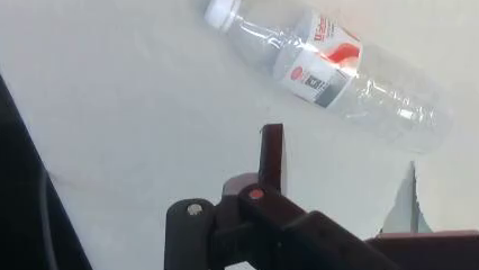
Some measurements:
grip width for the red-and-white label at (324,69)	47 mm.
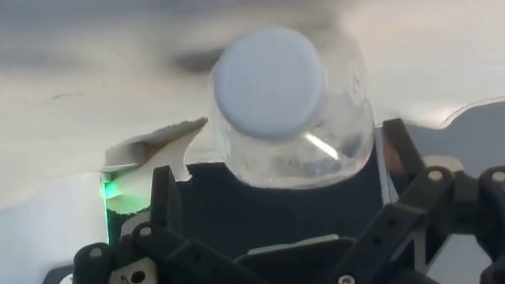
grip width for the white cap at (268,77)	31 mm.
